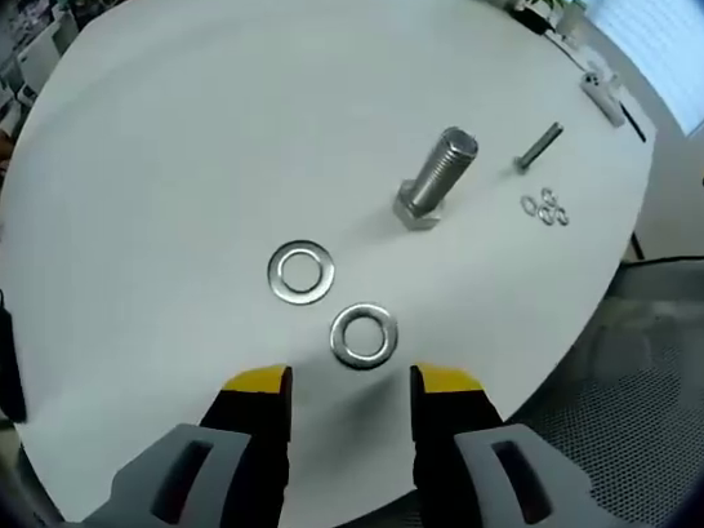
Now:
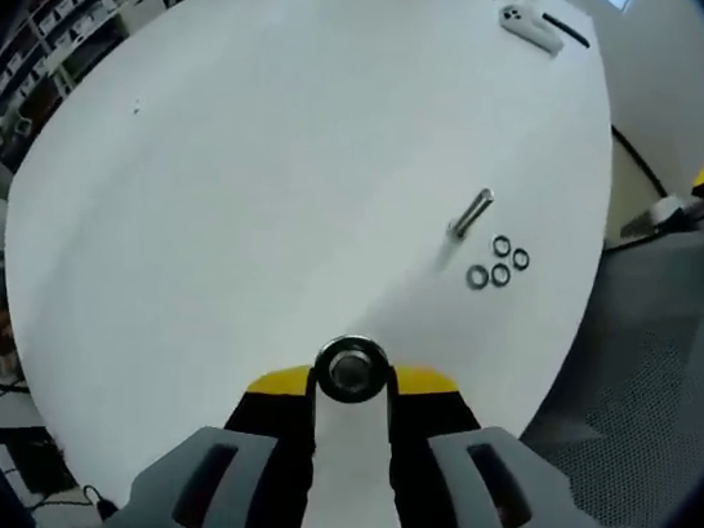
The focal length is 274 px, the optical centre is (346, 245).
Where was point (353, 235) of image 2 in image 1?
[441, 125]
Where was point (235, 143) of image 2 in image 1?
[358, 40]
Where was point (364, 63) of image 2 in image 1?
[472, 49]
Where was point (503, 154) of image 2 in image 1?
[560, 149]
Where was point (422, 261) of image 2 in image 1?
[489, 168]
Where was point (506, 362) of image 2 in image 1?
[541, 289]
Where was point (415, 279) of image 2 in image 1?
[482, 176]
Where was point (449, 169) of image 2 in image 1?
[520, 132]
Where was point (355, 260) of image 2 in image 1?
hidden
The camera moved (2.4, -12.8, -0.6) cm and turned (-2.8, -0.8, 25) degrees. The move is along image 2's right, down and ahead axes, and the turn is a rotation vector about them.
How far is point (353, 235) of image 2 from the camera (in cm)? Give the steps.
In image 1: (441, 125)
Lens distortion: too large to triangulate
Depth by eye ~ 20.4 cm
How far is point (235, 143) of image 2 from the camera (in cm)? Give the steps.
In image 1: (358, 40)
Lens distortion: too large to triangulate
Depth by eye ~ 24.0 cm
